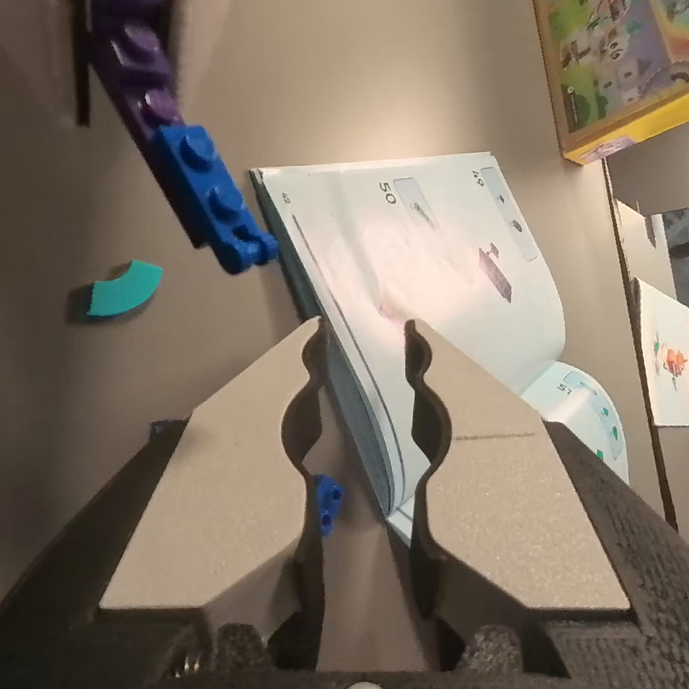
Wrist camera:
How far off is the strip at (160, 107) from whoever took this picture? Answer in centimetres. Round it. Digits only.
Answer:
8
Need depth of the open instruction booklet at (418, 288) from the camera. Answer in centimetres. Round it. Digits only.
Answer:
20
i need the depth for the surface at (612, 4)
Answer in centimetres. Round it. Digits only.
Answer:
33
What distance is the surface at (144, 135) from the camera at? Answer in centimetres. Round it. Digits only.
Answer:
7
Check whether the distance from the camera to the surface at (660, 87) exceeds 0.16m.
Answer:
yep
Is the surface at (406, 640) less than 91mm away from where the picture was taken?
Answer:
nope
